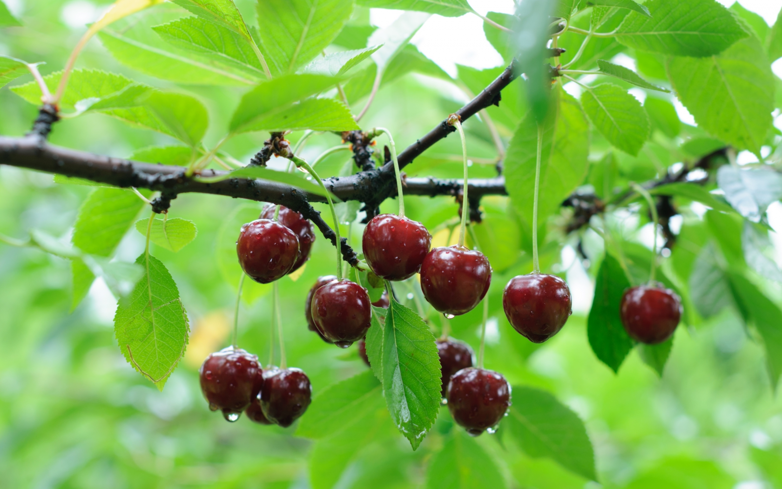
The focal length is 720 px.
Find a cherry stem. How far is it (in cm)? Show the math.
Pixel: (535, 199)
Edge pixels: (534, 272), (539, 124)
Span in the image = √((539 − 534)² + (272 − 124)²) = 148 px
Physical span ≈ 4.5 cm
Depth = focal length × physical span ÷ span in the image = 720 × 4.5 ÷ 148 = 21.9 cm
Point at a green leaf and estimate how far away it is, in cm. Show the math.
Pixel: (410, 373)
Edge pixels: (388, 286), (417, 447)
Span in the image = √((417 − 388)² + (447 − 286)²) = 164 px
Physical span ≈ 4.6 cm
Depth = focal length × physical span ÷ span in the image = 720 × 4.6 ÷ 164 = 20.2 cm
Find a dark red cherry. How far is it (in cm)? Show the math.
Pixel: (229, 380)
Edge pixels: (224, 417), (233, 347)
Span in the image = √((233 − 224)² + (417 − 347)²) = 71 px
Physical span ≈ 2.3 cm
Depth = focal length × physical span ÷ span in the image = 720 × 2.3 ÷ 71 = 23.3 cm
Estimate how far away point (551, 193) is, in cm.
28.0
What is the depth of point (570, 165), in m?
0.28
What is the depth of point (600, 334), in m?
0.28
